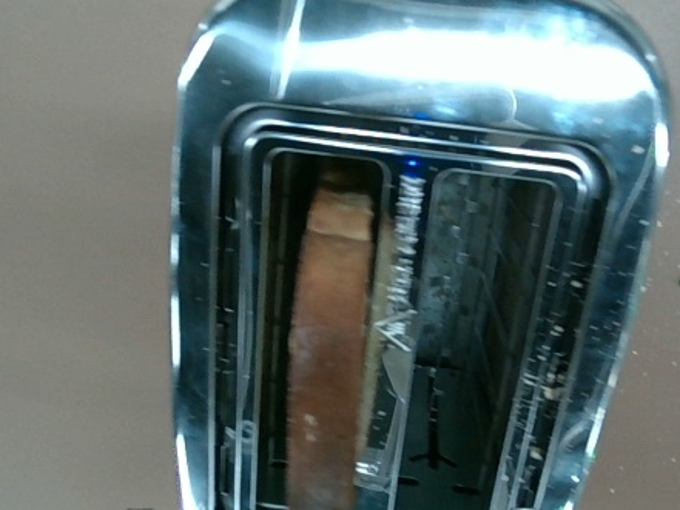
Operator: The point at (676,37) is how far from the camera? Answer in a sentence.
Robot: The estimated depth of the point at (676,37) from the camera is 32.0cm.
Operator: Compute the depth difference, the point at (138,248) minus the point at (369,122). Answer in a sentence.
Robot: In this image, the point at (138,248) is behind the point at (369,122) by roughly 22.1cm.
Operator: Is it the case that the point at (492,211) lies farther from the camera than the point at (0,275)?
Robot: No
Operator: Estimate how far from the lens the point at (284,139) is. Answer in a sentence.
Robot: Measured from the camera, the point at (284,139) is 18.0cm away.
